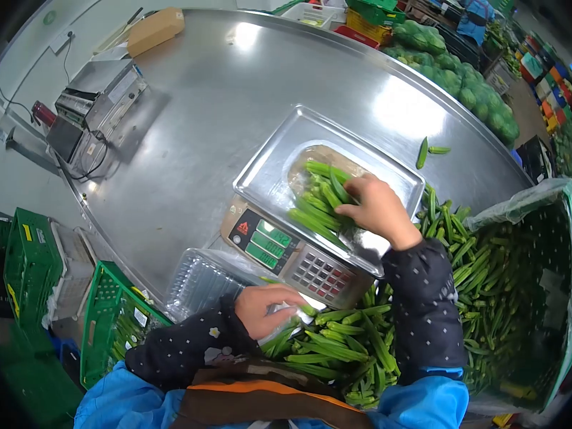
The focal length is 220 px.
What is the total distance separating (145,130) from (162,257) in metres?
0.432

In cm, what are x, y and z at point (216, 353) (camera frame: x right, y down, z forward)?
(-8.7, 17.4, 22.5)

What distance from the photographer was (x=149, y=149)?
574 millimetres

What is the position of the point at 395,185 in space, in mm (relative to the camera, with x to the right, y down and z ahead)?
(232, -62, 424)

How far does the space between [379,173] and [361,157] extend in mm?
49

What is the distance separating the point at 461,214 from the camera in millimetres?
501

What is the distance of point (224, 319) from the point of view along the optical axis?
24.5cm

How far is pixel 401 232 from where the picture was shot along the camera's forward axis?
0.253 metres

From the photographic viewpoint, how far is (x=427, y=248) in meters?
0.228

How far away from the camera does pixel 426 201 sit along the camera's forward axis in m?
0.519

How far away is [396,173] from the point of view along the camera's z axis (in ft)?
1.375

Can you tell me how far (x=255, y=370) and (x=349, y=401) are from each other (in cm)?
29.2

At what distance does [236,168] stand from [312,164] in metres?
0.238

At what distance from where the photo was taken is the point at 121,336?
50.9cm

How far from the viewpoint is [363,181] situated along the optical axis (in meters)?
0.306

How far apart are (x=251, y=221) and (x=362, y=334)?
32.7cm

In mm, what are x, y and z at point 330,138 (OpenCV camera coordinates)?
(94, -161, 437)

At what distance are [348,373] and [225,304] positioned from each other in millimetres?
340
